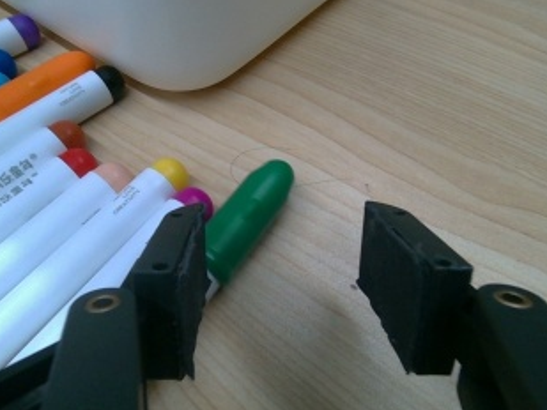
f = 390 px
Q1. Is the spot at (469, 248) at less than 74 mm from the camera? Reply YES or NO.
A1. NO

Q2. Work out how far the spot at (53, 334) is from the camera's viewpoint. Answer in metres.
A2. Close to 0.099 m.

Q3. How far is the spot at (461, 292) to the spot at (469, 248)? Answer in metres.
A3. Close to 0.071 m.

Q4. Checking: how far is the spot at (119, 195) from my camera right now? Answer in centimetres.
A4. It's 12.7 cm away.

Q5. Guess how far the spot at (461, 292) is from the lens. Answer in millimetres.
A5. About 70 mm from the camera.

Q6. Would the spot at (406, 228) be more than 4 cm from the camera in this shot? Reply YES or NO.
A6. YES

